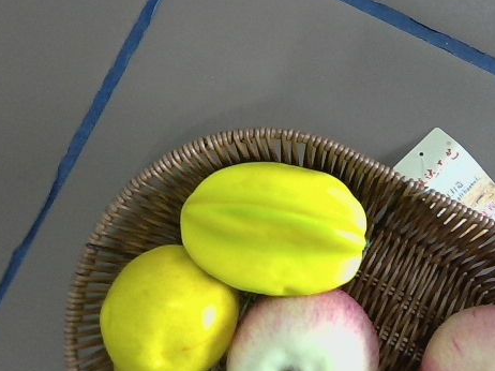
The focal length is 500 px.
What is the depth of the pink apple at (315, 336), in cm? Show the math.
True span ~ 7.5 cm
Opposite edges: (235, 336), (376, 336)
Span in pixels = 376 - 235 = 141 px
Distance = focal length * true span / span in pixels = 500 * 7.5 / 141 = 26.6 cm
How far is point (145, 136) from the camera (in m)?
0.335
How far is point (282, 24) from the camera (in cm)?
33.2
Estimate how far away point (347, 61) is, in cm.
32.7
